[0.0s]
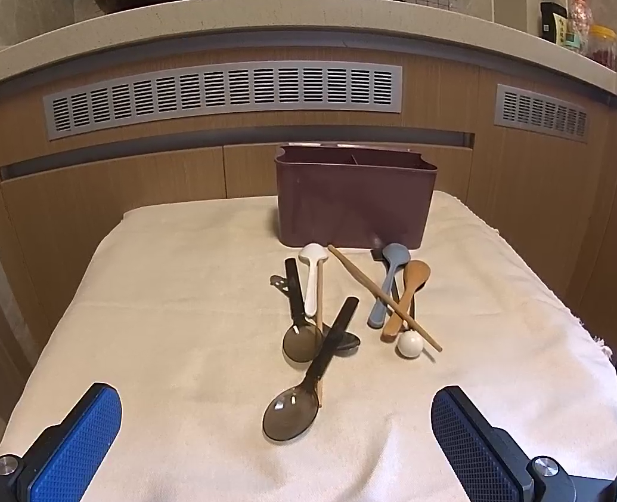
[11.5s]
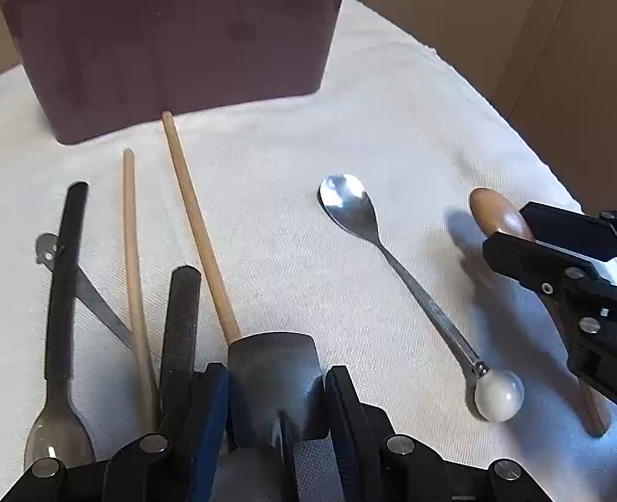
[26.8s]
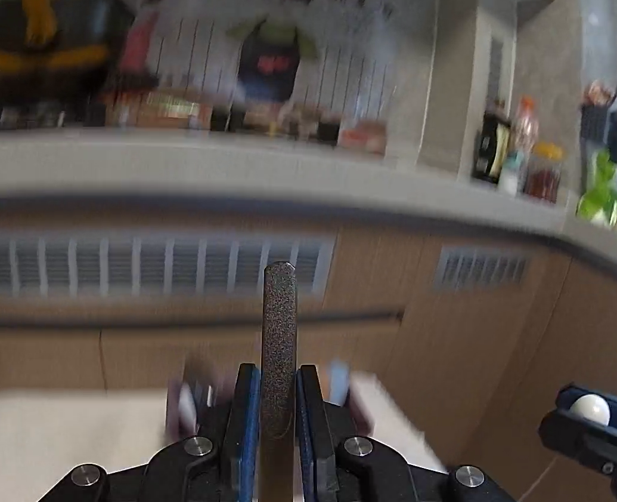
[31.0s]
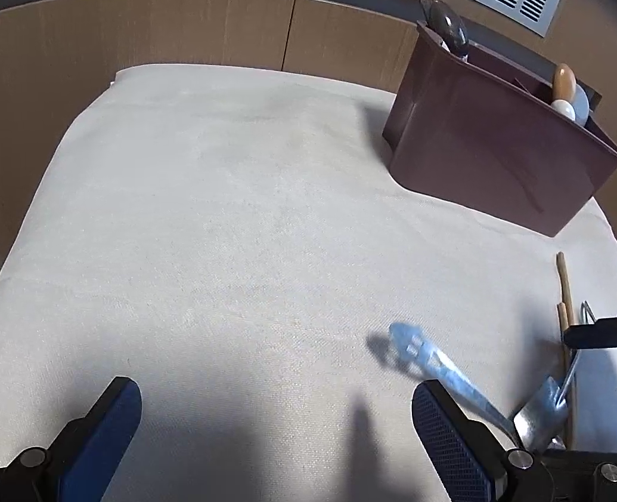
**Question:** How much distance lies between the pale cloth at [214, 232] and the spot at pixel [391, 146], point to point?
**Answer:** Best guess: 0.164 m.

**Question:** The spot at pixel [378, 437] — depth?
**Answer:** It's about 0.140 m away.

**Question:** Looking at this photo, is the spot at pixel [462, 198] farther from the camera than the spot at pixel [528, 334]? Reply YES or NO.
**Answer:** YES.

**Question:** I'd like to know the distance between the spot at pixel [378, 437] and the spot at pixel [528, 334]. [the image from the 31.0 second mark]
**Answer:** Just about 0.126 m.

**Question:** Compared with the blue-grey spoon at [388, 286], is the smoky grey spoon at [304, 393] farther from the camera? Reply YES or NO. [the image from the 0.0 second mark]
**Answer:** NO.

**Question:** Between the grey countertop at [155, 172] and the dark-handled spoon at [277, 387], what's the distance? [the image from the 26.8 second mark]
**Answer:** About 0.285 m.

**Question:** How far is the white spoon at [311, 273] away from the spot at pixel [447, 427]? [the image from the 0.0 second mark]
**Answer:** Roughly 0.292 m in a straight line.

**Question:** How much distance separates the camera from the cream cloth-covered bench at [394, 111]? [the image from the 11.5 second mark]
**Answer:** The camera is 0.225 m from the cream cloth-covered bench at [394, 111].

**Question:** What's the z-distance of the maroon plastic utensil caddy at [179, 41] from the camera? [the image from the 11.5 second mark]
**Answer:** The camera is 0.158 m from the maroon plastic utensil caddy at [179, 41].

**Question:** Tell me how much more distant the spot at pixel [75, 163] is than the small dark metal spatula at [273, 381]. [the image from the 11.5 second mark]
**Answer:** Around 0.061 m deeper.

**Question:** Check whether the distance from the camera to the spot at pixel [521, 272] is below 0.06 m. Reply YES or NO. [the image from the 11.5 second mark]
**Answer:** NO.

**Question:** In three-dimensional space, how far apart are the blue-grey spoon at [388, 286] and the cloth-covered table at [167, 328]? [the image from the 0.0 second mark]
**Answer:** Around 0.214 m, point to point.

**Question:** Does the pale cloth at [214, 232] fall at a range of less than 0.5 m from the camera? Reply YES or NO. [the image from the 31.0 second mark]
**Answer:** YES.

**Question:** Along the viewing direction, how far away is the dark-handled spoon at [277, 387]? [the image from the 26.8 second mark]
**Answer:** 0.113 m from the camera.

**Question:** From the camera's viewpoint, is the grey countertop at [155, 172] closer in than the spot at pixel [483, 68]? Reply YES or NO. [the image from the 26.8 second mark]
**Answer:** YES.

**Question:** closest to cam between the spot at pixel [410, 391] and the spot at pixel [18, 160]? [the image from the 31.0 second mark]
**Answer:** The spot at pixel [410, 391] is nearer the lens.

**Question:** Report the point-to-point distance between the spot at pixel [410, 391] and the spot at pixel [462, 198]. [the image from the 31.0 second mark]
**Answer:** approx 0.161 m

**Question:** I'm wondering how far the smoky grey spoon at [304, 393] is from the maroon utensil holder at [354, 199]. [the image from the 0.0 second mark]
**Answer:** 0.236 m or so.

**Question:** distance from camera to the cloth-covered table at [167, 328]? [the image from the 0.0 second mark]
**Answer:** The cloth-covered table at [167, 328] sits about 0.303 m away.

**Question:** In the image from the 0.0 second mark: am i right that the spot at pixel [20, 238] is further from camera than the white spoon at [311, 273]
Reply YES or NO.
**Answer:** YES.

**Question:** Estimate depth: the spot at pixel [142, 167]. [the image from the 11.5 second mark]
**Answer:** I'd say 0.176 m.

